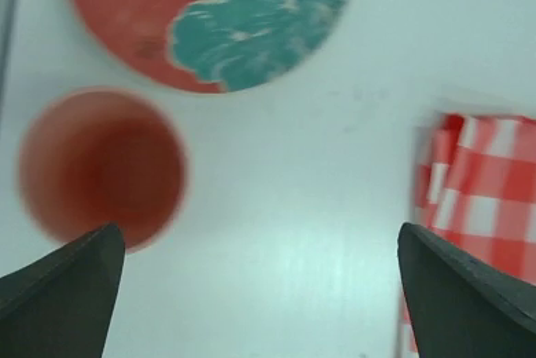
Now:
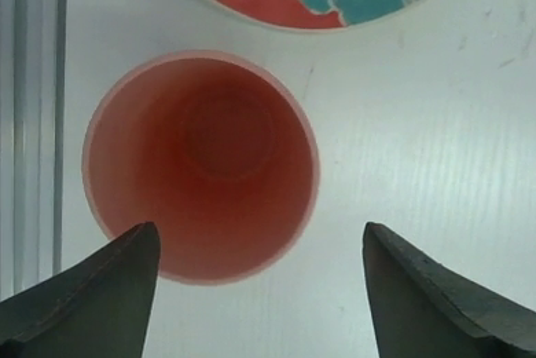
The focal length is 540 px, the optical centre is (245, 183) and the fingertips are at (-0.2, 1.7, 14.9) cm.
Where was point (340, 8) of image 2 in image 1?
[222, 80]
